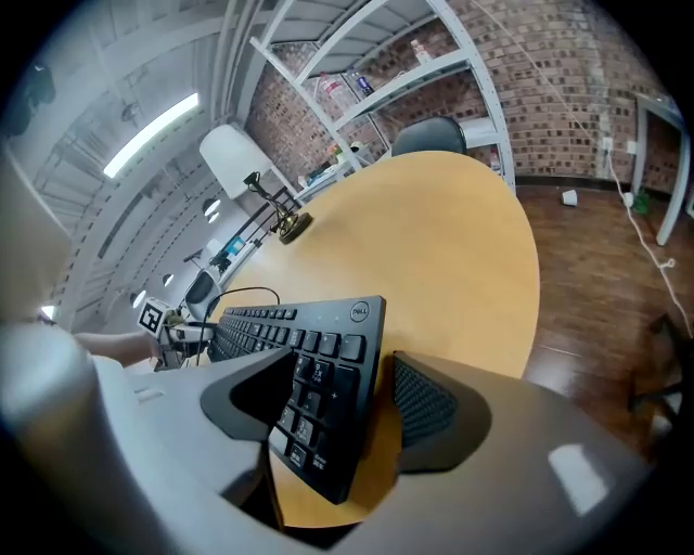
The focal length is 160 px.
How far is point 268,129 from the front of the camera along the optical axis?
1.960 meters

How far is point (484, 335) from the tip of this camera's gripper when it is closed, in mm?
99

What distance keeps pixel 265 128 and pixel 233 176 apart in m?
2.772

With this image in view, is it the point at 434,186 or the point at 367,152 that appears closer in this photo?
the point at 434,186

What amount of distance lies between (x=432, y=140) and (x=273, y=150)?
2840mm

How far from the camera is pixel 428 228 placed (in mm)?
171

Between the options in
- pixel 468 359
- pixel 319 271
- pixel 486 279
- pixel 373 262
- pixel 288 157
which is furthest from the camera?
pixel 288 157

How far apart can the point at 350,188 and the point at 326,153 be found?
1.923 metres

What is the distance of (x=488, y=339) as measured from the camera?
0.256ft

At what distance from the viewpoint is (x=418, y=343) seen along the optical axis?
106 millimetres

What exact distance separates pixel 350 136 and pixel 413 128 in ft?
4.051

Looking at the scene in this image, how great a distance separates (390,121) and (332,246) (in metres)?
1.652

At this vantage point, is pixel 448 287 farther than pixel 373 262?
No

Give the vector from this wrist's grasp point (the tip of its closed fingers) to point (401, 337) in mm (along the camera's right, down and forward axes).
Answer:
(50, -1, 10)

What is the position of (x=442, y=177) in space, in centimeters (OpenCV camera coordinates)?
(15.8, -15.0, 22.0)

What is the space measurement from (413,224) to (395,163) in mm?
341

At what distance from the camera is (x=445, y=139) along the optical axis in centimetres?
51.0

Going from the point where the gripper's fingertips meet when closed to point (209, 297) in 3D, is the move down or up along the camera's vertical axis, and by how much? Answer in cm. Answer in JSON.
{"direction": "down", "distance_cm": 15.5}

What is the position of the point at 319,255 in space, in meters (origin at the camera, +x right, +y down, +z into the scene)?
(-0.047, -0.027, 0.295)

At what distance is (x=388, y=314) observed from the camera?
136 millimetres

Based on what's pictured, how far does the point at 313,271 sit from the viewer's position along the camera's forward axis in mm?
268

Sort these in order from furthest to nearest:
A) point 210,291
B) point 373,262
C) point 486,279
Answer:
point 210,291, point 373,262, point 486,279

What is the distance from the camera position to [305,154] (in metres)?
2.098

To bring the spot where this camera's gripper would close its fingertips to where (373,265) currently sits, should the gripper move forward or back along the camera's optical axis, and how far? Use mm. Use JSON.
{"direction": "forward", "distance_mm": 82}

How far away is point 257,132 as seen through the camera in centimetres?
211.3

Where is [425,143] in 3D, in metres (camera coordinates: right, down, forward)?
(0.374, -0.587, 0.602)

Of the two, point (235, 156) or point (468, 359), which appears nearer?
point (468, 359)
